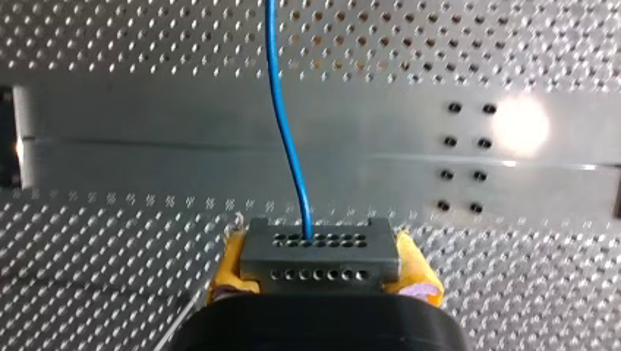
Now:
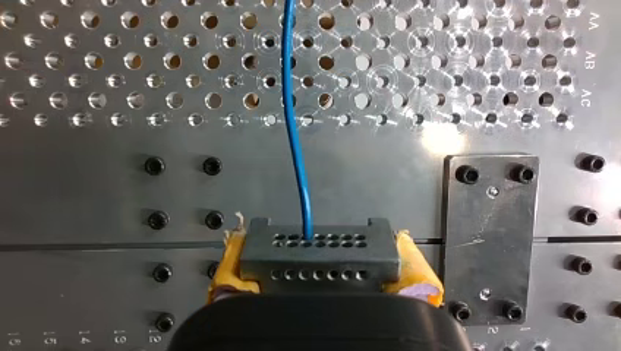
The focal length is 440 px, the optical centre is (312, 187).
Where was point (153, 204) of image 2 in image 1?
[447, 132]
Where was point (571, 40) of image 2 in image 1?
out of view
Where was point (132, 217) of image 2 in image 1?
[434, 139]
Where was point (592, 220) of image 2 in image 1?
out of view
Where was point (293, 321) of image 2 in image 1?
on the gripper
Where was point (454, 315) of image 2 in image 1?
out of view
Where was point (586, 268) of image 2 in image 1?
out of view
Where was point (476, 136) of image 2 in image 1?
out of view
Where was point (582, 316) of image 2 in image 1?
out of view
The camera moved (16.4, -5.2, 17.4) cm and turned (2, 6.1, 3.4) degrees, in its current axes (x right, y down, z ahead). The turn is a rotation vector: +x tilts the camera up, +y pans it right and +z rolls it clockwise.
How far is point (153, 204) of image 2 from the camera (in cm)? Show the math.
In image 1: (447, 132)
Lens distortion: small
Corrected for the turn = (447, 132) rotated by (-2, -6.1, -3.4) degrees = (394, 142)
Disparity in x = 394 - 153 = 241 px
Pixels from centre = 394 - 312 = 82 px
Depth = (focal length * move right - pixels from centre * move ahead) / disparity = (440 * 16.4 - 82 * 17.4) / 241 = (7216 - 1426.8) / 241 = 5789.2 / 241 = 24.0 cm
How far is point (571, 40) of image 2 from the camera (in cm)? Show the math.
In image 1: out of view, so can't triangulate
Depth ~ 23.6 cm
